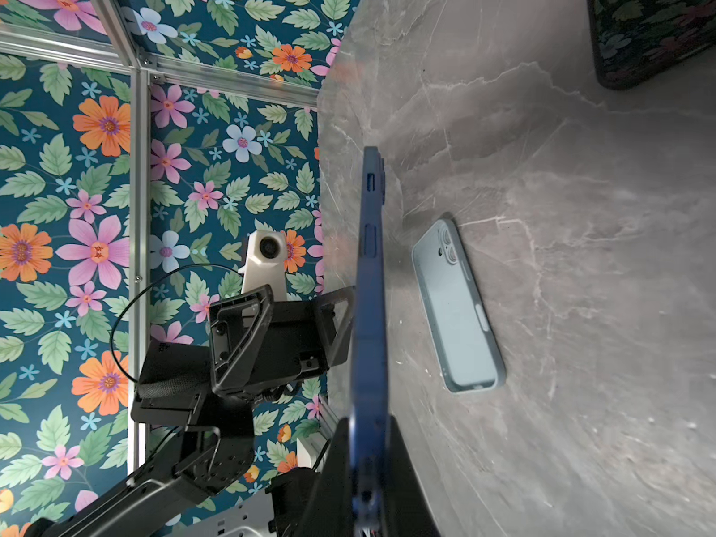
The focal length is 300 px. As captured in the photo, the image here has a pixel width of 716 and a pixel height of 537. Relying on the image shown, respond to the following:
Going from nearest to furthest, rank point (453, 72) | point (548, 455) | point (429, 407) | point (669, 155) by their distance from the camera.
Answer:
point (669, 155)
point (548, 455)
point (453, 72)
point (429, 407)

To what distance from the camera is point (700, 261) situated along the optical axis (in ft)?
0.448

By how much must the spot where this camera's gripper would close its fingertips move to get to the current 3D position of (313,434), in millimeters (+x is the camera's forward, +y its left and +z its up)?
(695, 113, -353)

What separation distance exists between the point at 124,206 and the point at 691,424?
2.911ft

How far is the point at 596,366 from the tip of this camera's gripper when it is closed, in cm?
16.6

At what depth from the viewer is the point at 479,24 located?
252mm

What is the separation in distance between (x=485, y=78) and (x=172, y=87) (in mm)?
760

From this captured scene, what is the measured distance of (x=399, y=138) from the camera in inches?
14.92

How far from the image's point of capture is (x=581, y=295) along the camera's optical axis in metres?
0.186

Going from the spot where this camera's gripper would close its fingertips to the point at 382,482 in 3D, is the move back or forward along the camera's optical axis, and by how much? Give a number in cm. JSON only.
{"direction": "back", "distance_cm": 2.6}

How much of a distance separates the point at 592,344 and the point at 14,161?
956 millimetres

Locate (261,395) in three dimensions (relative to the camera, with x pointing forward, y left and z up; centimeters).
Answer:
(27.3, 8.6, -10.6)

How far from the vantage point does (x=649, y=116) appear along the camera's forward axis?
15.0 centimetres

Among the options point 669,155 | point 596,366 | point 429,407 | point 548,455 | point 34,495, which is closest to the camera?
point 669,155

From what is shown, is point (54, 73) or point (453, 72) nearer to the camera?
point (453, 72)

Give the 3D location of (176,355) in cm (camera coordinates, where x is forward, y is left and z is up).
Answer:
(29.4, 17.5, -7.8)

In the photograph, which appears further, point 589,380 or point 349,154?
point 349,154

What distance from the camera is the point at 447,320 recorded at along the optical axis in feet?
1.002

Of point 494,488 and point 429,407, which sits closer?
point 494,488

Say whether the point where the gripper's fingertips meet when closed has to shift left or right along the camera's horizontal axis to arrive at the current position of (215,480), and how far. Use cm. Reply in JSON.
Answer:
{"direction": "left", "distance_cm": 14.2}

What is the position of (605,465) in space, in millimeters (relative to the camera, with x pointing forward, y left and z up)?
(178, -147, -110)

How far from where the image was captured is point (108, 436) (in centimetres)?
66.9

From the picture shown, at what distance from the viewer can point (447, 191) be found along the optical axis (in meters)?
0.298

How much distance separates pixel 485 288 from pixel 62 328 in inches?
32.29

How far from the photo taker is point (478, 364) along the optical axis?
26.9 cm

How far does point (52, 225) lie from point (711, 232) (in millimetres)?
934

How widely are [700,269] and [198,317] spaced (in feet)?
2.698
